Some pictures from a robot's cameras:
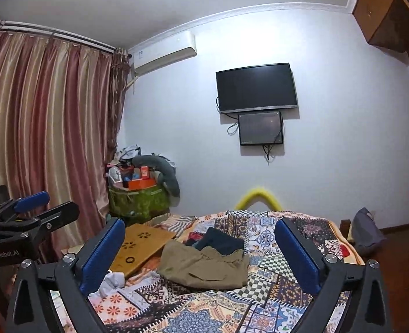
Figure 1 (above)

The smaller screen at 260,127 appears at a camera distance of 1.52 m.
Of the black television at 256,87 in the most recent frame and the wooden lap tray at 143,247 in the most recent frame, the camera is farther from the black television.
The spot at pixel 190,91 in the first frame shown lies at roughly 1.83 m from the camera.
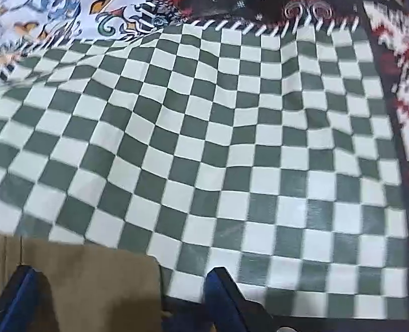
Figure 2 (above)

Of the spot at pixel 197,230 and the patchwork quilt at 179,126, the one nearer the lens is the spot at pixel 197,230.
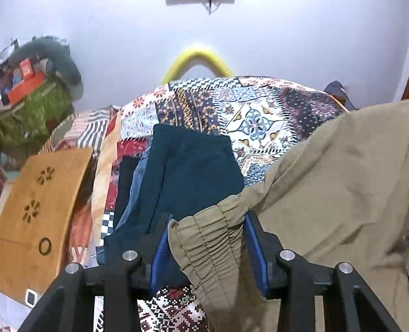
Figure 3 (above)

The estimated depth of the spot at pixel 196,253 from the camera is 0.11 m.
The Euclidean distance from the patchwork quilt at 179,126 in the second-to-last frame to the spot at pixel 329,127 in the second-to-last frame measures 0.09 m.
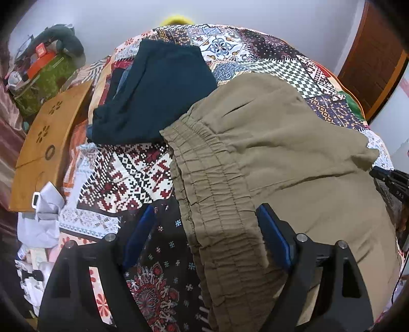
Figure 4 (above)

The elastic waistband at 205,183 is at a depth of 0.13 m.
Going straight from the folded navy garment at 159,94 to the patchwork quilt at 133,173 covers 0.16 m.
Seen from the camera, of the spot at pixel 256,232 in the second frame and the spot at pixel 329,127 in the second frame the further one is the spot at pixel 329,127 in the second frame.
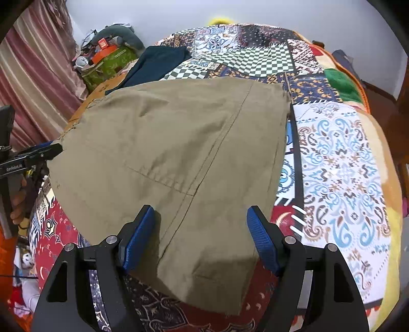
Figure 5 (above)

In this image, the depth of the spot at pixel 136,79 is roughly 0.43 m.
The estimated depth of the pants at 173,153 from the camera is 0.16 m.
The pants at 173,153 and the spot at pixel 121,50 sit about 1.81 m from each other.
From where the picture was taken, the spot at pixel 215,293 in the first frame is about 0.43 m away.
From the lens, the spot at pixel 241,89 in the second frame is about 0.20 m away.
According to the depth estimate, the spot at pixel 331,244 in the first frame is 0.56 m from the camera.
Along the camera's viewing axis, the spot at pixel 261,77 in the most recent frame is 0.33 m out.
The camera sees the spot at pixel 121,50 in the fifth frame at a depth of 1.17 m.
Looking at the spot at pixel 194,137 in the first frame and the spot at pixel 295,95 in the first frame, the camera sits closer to the spot at pixel 295,95 in the first frame.
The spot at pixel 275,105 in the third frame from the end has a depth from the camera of 0.57 m.
